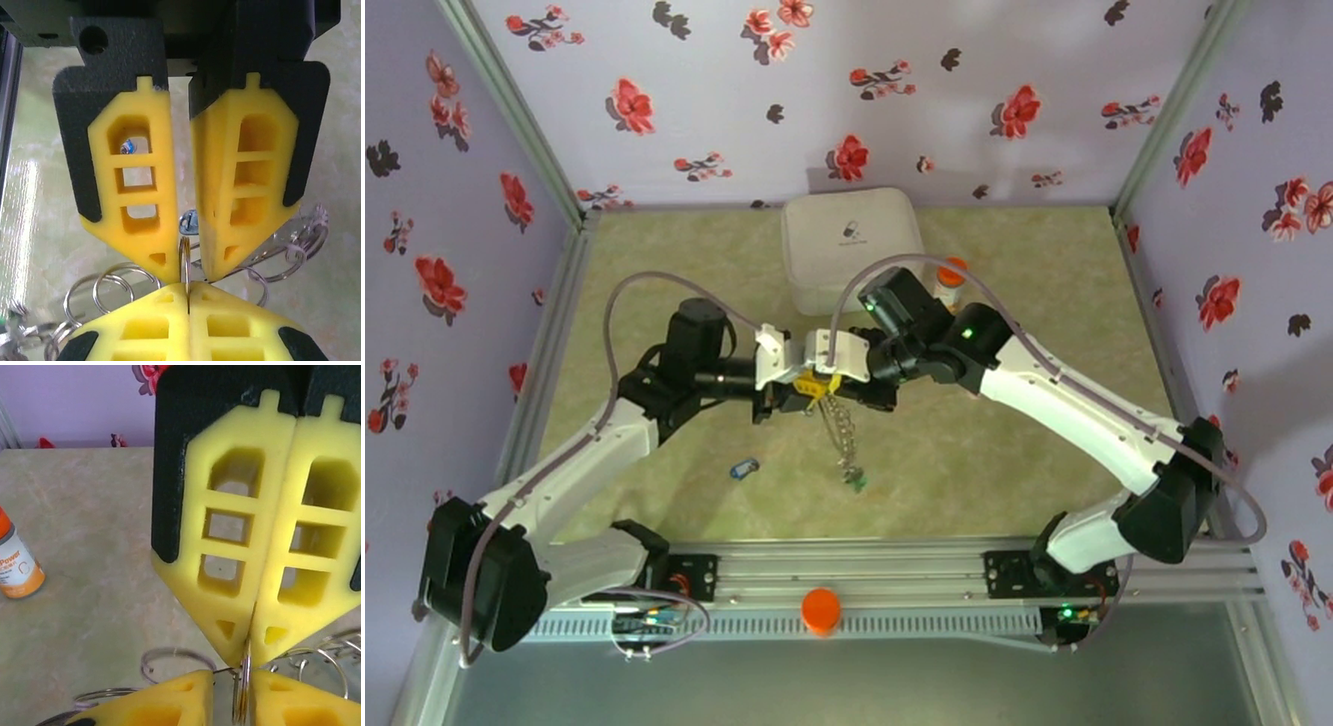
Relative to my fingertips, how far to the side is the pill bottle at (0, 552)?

Left 25.2 centimeters.

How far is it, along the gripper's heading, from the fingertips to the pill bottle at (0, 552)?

24.7 centimeters.

